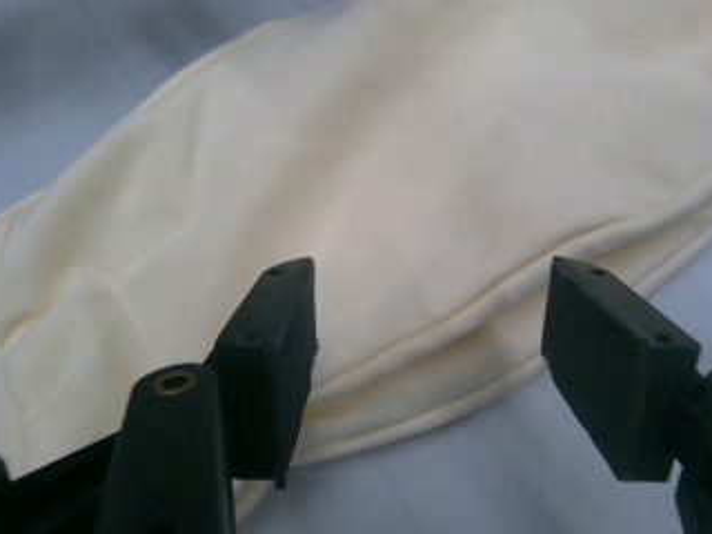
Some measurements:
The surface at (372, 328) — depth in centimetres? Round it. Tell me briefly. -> Somewhere near 14 cm.
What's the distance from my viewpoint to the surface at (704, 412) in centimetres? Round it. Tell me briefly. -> The depth is 6 cm.
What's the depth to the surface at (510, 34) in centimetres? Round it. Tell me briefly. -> Depth: 18 cm.
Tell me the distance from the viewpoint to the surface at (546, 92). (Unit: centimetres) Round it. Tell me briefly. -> The camera is 17 cm from the surface at (546, 92).
